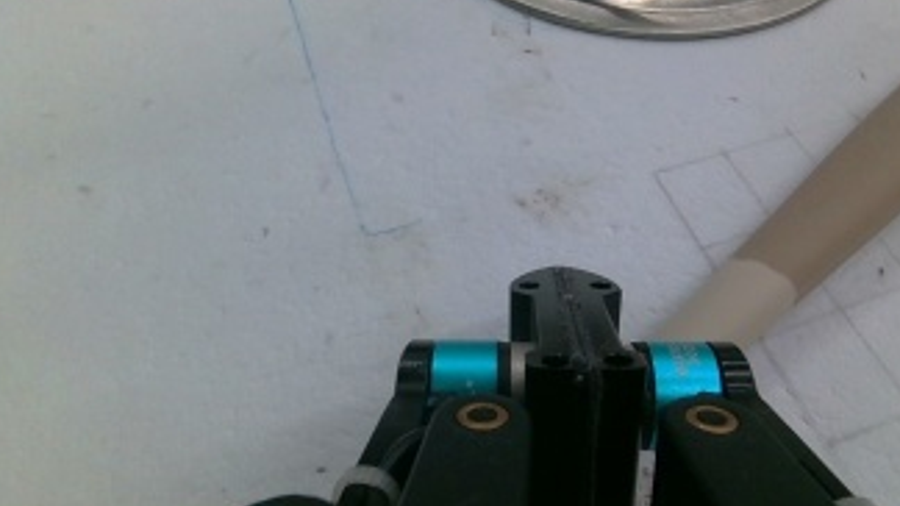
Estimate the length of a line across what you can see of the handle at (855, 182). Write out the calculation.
Real size ≈ 2.0 cm
Endpoints: (830, 154), (889, 220)
Size in the image = √((889 − 830)² + (220 − 154)²) = 89 px
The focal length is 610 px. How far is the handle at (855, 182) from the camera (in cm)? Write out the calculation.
Depth = focal length × real size ÷ size in the image = 610 × 2.0 ÷ 89 = 13.7 cm
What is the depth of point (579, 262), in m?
0.13
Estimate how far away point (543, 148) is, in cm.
15.2
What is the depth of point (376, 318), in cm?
12.7
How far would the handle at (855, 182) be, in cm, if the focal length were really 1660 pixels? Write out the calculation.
Depth = focal length × real size ÷ size in the image = 1660 × 2.0 ÷ 89 = 37.3 cm
